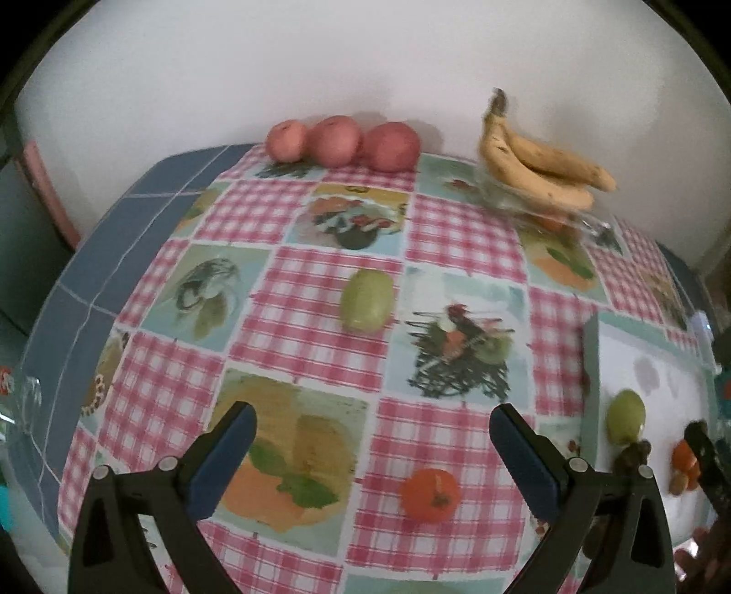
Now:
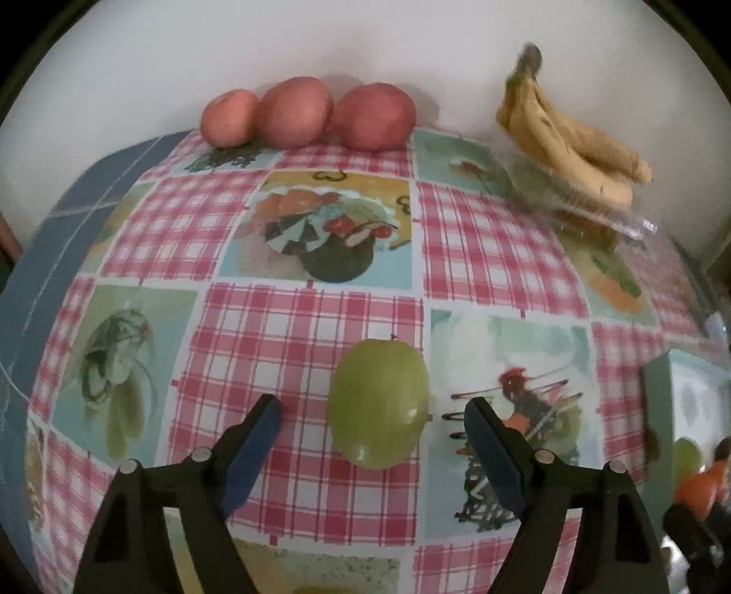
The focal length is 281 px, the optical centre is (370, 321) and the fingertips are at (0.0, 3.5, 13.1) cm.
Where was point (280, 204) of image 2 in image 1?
[324, 204]
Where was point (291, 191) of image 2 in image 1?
[331, 197]
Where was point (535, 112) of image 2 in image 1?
[493, 142]
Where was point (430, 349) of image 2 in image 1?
[403, 286]
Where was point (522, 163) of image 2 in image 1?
[487, 179]
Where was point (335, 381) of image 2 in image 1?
[344, 295]
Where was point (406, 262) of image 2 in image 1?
[397, 241]
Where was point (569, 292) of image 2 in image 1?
[513, 266]
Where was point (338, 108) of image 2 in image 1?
[366, 139]
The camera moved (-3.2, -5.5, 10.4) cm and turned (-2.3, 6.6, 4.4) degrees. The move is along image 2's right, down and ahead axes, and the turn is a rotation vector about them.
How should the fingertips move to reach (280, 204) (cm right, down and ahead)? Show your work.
Match in image 1: (324, 204)
Lens distortion: too large to triangulate
Depth ≈ 18.2 cm
Right of the camera ≈ -6.4 cm
Down from the camera ≈ -8.4 cm
Offset = (right, down, depth) - fingertips = (-6.4, -8.4, 18.2) - (0.0, 3.5, 13.1) = (-6.4, -11.9, 5.1) cm
If I closed now, would that point be between the fingertips? no
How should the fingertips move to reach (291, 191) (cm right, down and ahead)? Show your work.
Match in image 1: (331, 197)
Lens distortion: too large to triangulate
Depth ≈ 19.1 cm
Right of the camera ≈ -6.0 cm
Down from the camera ≈ -9.9 cm
Offset = (right, down, depth) - fingertips = (-6.0, -9.9, 19.1) - (0.0, 3.5, 13.1) = (-6.0, -13.4, 6.0) cm
If I closed now, would that point be between the fingertips? no
